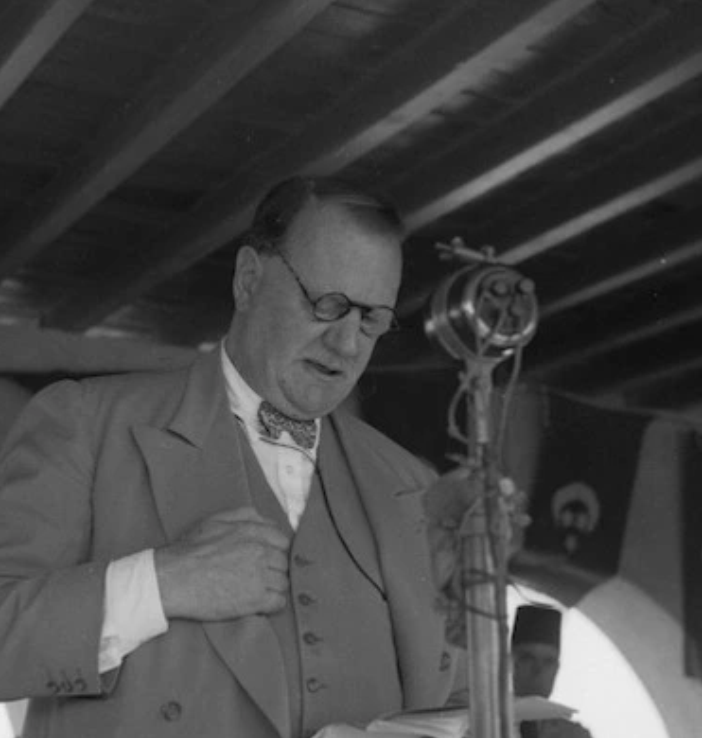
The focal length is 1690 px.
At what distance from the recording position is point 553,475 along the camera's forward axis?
5.11 m

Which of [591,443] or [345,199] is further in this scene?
[591,443]

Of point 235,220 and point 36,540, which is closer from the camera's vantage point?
point 36,540

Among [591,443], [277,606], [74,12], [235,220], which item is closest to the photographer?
[277,606]

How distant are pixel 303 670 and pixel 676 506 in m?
3.35

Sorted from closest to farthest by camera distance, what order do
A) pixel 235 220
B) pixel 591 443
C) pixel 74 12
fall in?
pixel 74 12
pixel 235 220
pixel 591 443

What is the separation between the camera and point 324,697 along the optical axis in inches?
85.3

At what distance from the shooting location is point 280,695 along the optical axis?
207 centimetres

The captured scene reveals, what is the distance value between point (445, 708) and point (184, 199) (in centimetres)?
272

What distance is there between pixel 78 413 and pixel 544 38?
73.3 inches

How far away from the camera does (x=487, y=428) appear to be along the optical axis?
1.70 meters

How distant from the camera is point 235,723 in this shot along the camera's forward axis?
208 centimetres

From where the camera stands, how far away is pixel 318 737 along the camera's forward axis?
1.97 m

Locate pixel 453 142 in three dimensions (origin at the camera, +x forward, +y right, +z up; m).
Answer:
(3.97, 0.24, 0.52)

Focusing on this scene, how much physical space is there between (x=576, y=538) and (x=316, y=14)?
7.41ft

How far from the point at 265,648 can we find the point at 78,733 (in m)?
0.25

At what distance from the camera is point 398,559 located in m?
2.31

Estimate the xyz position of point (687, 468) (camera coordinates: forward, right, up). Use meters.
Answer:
(5.38, 1.06, -0.31)

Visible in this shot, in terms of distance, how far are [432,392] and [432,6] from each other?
1.23m

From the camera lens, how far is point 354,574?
2.29 m

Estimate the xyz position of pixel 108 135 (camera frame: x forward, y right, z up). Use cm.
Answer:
(403, -58, 56)

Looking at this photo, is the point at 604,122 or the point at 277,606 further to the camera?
the point at 604,122

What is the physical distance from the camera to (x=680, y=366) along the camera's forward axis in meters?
4.50
